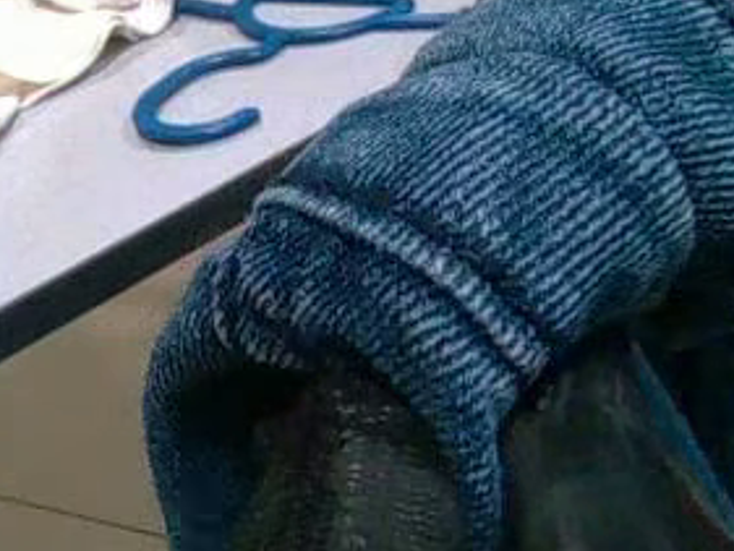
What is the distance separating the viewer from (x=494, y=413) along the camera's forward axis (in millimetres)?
71

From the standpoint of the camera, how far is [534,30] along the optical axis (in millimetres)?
88

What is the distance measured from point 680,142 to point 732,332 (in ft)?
0.067

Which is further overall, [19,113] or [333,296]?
[19,113]

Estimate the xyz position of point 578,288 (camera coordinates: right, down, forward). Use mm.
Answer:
(15, 1, 73)

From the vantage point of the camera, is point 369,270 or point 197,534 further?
point 197,534

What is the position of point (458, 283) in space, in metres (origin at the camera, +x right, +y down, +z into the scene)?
(0.006, 0.001, 0.070)

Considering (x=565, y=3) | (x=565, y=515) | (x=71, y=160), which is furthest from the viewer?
(x=71, y=160)

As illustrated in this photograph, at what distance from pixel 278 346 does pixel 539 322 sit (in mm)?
19

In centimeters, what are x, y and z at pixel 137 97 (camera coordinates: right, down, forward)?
(-8.5, -6.5, 38.9)

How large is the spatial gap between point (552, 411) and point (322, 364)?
16 millimetres

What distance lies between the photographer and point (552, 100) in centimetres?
7.9

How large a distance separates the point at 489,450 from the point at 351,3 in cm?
36.8

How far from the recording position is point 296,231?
77 millimetres

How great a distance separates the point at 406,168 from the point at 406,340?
0.013 meters

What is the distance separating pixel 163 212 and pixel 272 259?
254 mm

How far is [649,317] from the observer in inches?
3.64

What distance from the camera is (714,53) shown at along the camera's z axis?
0.086 metres

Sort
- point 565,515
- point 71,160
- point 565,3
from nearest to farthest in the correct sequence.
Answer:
point 565,515, point 565,3, point 71,160

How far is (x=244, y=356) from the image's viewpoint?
3.09 inches

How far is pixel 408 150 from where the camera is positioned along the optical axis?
0.249 feet

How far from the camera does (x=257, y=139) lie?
348mm
